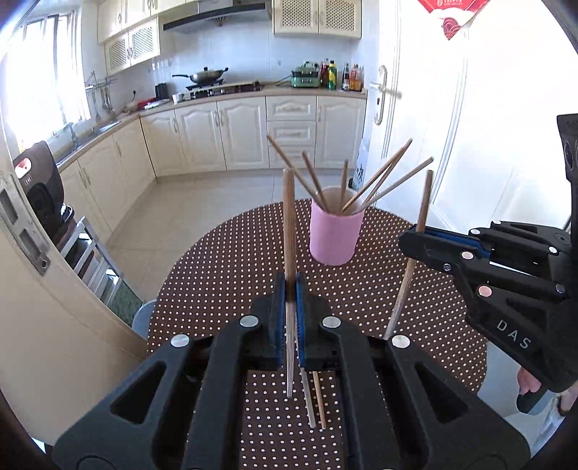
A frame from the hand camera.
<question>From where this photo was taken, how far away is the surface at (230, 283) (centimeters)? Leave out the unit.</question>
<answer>33.9</answer>
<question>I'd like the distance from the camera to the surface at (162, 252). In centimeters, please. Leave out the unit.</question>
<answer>126.8</answer>
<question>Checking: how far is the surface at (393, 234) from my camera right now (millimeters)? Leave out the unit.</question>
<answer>417</answer>
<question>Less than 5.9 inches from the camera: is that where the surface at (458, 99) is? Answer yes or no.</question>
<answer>No</answer>
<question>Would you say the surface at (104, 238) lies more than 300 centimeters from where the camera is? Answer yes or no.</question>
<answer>No</answer>
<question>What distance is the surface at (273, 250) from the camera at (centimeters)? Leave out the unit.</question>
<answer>39.5</answer>
